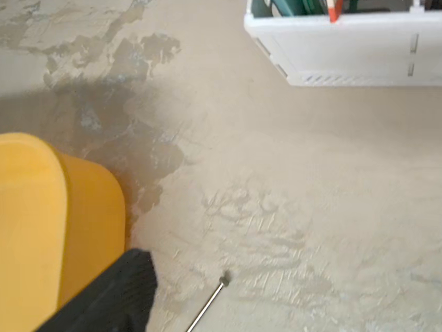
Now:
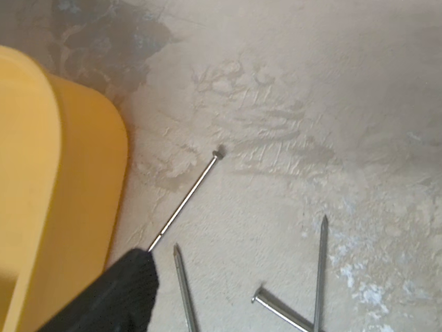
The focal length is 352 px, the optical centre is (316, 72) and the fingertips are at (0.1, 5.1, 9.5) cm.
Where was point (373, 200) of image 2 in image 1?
out of view
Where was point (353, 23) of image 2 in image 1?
[349, 158]
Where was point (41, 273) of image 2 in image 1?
out of view
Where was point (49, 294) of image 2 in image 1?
out of view
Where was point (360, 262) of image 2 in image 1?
out of view
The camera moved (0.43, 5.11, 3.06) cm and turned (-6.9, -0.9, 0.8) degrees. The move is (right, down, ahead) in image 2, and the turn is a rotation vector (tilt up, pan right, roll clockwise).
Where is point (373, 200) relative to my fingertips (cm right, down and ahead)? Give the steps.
In image 1: out of view, so can't triangulate
Estimated depth ≈ 18.3 cm
Right of the camera ≈ 3.0 cm
Down from the camera ≈ 6.2 cm
Offset = (right, down, depth) - fingertips = (3.0, 6.2, 18.3) - (0.1, 5.1, 9.5) = (2.9, 1.1, 8.8) cm
Is that point where the fingertips would close? no
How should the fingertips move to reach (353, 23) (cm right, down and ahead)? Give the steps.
In image 1: (349, 158)
Lens distortion: small, but non-square pixels can throw off triangulation
Estimated depth ≈ 20.6 cm
Right of the camera ≈ 2.2 cm
Down from the camera ≈ -2.7 cm
Offset = (right, down, depth) - fingertips = (2.2, -2.7, 20.6) - (0.1, 5.1, 9.5) = (2.1, -7.8, 11.1) cm
Is that point where the fingertips would close? no
